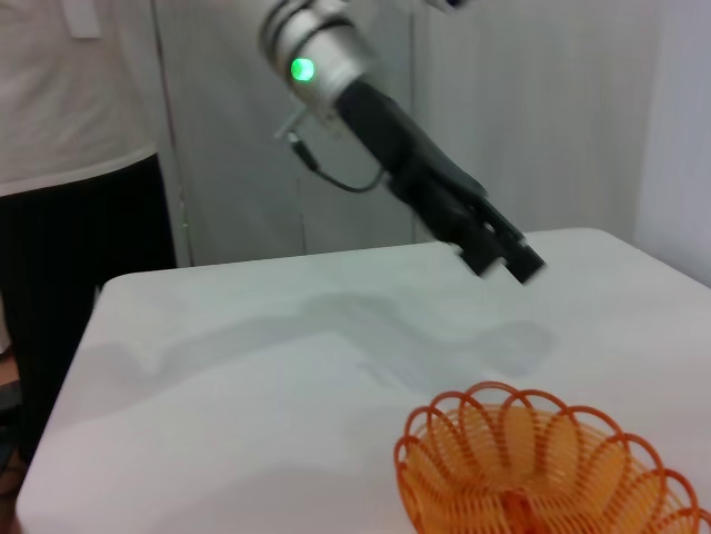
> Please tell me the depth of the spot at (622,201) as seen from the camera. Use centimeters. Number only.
89.0
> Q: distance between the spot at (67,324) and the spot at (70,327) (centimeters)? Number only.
0.9
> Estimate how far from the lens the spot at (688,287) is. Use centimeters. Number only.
70.2
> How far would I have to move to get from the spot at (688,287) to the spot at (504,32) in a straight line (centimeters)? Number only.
60.0
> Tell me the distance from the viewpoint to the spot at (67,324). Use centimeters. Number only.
113.3
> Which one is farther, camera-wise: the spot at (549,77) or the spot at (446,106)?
spot at (446,106)
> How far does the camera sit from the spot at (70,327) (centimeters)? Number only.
113.8
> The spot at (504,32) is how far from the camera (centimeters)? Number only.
112.7
